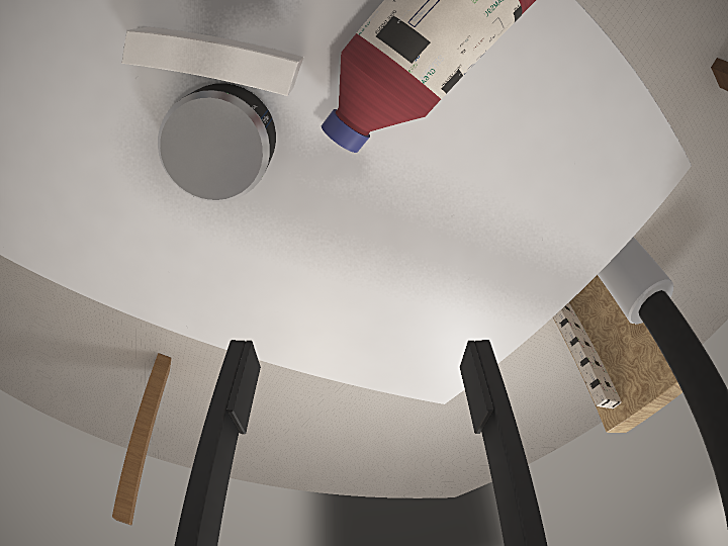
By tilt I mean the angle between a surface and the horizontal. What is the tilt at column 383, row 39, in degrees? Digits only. 39
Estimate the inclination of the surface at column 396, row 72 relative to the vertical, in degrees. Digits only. 81
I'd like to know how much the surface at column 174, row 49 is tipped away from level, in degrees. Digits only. 0
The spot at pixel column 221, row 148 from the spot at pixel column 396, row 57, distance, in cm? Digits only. 12.8
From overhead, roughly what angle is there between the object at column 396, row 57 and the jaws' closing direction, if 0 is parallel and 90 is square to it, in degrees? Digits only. 53
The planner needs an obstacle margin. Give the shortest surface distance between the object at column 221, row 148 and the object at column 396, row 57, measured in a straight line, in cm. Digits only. 3.7
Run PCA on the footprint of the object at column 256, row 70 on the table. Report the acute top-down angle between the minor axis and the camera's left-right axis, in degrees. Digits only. 65
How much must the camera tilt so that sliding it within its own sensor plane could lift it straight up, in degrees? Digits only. 49
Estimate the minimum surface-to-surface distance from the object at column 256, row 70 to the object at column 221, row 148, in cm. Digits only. 0.7
